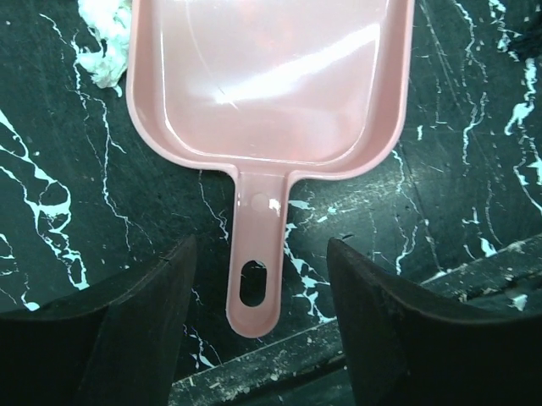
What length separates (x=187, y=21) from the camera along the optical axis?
182 millimetres

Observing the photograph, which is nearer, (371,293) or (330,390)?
(371,293)

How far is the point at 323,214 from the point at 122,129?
0.127 meters

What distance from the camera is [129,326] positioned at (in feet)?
0.256

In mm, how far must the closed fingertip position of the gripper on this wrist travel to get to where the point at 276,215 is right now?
21

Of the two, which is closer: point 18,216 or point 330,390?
point 18,216

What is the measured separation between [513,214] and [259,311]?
0.560ft

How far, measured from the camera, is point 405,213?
202mm

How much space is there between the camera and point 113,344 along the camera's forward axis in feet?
0.230

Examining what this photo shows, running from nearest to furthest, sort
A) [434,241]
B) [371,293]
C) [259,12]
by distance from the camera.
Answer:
1. [371,293]
2. [259,12]
3. [434,241]

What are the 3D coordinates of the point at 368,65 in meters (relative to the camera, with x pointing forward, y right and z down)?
(0.189, 0.060, -0.080)

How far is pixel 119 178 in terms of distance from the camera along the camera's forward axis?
0.630ft

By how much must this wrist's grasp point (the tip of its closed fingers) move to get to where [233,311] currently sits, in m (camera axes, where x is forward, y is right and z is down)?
(0.014, -0.014, 0.034)

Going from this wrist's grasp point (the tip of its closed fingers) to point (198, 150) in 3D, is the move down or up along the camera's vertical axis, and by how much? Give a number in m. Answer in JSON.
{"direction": "up", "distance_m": 0.050}

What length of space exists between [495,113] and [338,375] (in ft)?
0.631

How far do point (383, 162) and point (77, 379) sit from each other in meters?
0.182

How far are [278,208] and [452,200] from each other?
4.56 inches

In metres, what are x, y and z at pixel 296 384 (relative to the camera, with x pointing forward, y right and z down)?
(0.218, 0.021, 0.119)

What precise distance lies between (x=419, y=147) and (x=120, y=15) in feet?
0.591

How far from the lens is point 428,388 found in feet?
0.210

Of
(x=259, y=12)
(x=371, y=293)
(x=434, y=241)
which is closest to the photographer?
(x=371, y=293)

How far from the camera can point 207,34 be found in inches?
7.20

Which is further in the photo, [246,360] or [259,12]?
[246,360]

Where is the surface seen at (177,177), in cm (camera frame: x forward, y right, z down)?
(19.3, -5.1, -1.7)

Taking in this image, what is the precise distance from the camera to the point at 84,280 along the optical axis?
0.654 ft

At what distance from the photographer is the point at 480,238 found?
207 mm

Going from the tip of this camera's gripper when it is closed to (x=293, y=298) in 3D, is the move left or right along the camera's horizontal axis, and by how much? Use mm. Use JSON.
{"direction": "right", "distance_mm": 20}
